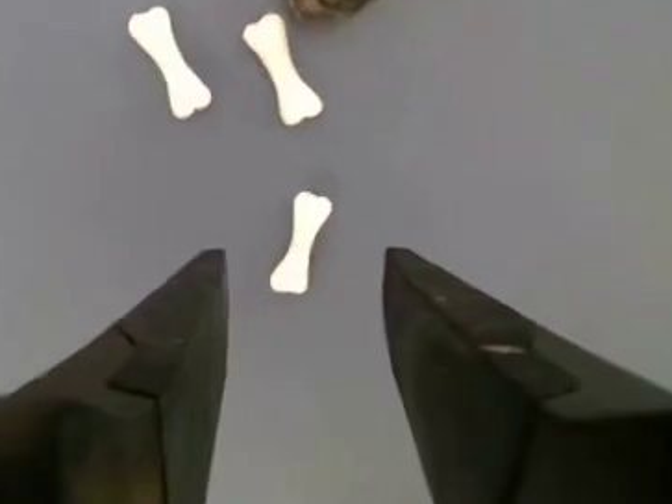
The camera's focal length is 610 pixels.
Q1. Would the gripper still be short of the white bone after advancing 0.08 m in the direction it points?
A1. no

